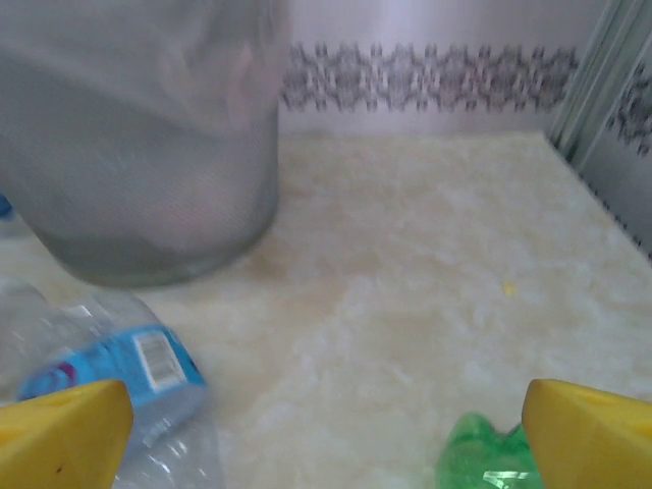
The vector from the green bottle located at <489, 458> to the bin located at <143, 153> has a length of 24.2 cm.
As far as I can tell, the point at <49, 262> is 33.4 cm from the camera.
Relative to the camera, the green bottle located at <489, 458> sits at a depth of 17.9 cm.
The camera's distance to the point at <616, 348> comes out to 28.4 cm.
